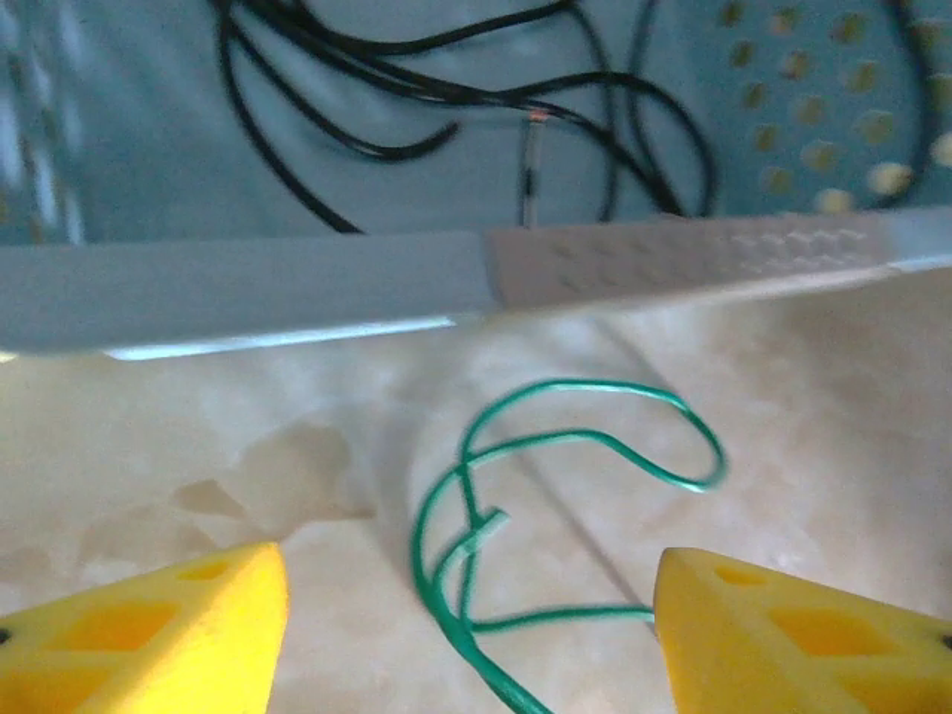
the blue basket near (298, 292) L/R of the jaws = left
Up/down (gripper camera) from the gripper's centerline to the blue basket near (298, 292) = up
